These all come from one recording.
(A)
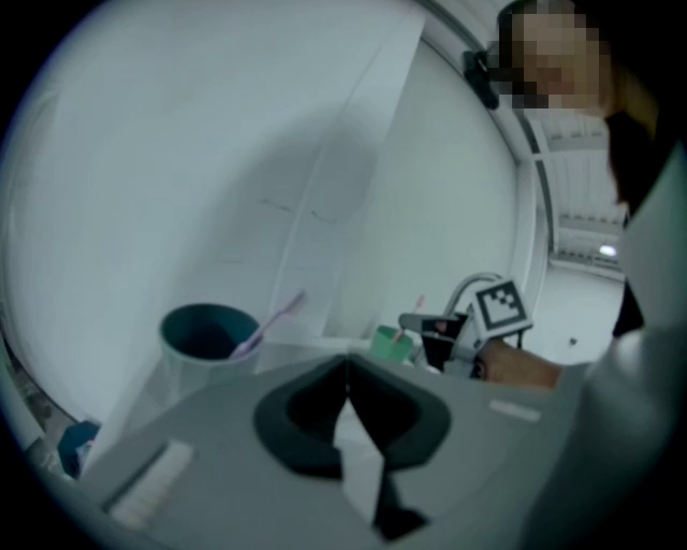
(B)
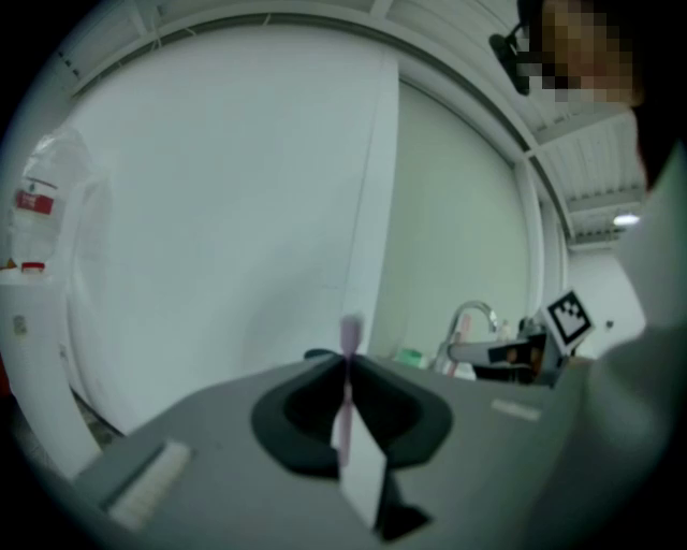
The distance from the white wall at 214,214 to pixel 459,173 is 1.174 m.
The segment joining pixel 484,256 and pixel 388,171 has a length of 0.783 m.
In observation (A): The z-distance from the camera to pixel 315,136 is 0.207 m.
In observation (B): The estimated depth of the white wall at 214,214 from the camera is 0.327 m.
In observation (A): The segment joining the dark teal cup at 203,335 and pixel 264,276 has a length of 0.116 m.
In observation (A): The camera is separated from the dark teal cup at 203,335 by 0.121 m.
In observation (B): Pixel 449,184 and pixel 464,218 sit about 0.200 m from each other.
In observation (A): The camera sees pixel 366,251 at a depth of 0.440 m.
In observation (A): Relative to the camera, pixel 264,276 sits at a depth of 0.220 m.
